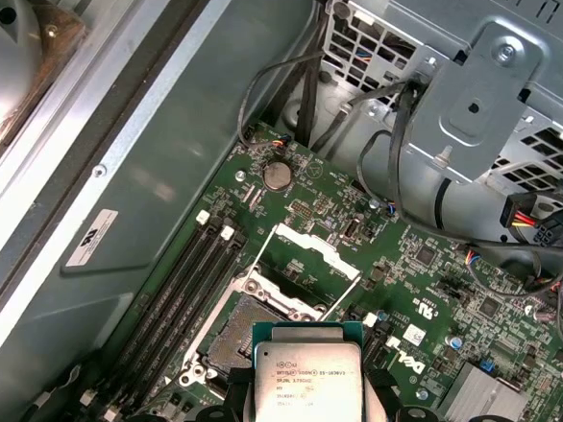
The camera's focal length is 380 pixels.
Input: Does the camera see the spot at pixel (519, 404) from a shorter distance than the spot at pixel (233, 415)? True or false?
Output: false
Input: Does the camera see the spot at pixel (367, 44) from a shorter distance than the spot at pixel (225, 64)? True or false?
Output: false
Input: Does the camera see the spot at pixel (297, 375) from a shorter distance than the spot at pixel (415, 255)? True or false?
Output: true
